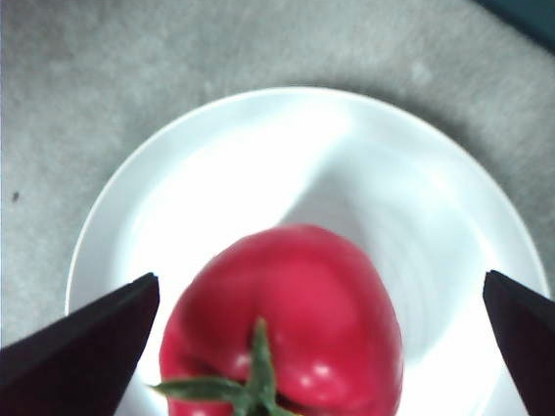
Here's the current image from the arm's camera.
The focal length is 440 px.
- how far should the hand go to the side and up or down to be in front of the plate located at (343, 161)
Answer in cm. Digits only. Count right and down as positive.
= (0.8, -1.5)
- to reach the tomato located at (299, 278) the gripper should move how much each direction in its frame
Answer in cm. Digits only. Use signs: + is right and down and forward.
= (-0.7, -0.5, -0.4)
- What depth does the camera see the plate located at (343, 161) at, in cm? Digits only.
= 17.5
